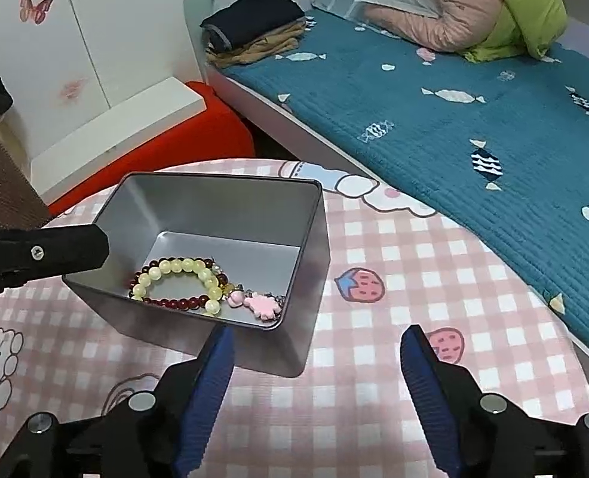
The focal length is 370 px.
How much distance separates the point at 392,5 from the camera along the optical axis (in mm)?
1057

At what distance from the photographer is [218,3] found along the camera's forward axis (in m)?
1.144

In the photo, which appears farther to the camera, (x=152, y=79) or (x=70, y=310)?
(x=152, y=79)

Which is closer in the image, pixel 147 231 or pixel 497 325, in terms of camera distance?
pixel 497 325

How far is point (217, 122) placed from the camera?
3.626 feet

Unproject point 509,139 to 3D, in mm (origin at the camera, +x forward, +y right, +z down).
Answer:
(718, 487, -230)

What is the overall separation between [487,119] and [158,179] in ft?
2.678

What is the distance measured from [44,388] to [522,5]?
1338mm

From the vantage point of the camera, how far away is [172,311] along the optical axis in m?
0.165

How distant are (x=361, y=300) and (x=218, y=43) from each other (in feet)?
3.558

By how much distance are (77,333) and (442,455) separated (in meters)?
0.266

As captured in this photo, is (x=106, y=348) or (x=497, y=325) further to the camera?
(x=106, y=348)

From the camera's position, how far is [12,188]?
0.729m

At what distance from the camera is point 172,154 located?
1074mm

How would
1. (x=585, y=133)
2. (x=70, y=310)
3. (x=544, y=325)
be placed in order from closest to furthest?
(x=544, y=325) < (x=70, y=310) < (x=585, y=133)

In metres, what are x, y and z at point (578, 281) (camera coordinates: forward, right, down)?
(0.476, 0.469, 0.071)

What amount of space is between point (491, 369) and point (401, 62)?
1034mm

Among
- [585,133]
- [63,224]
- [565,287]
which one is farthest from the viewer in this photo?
[585,133]

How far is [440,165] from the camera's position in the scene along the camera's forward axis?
689 millimetres

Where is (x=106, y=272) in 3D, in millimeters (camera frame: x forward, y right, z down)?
(229, -129, 23)

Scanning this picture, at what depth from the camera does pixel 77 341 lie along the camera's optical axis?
0.778ft

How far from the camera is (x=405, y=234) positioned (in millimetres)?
255

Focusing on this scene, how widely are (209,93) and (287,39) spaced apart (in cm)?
34.0
